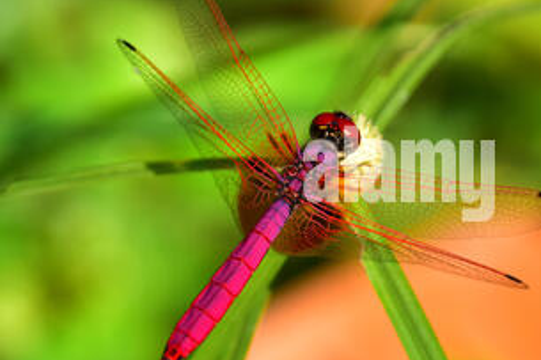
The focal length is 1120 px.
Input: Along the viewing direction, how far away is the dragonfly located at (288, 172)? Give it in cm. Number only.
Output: 12.4
